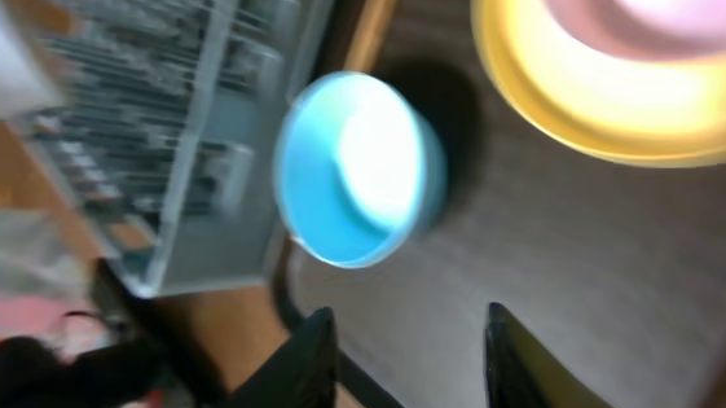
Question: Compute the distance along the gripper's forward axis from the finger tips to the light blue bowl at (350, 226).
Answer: About 19 centimetres

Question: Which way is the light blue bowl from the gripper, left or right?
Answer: Left

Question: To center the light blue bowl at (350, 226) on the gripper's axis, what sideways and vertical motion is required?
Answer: 4 centimetres to the left and 8 centimetres down

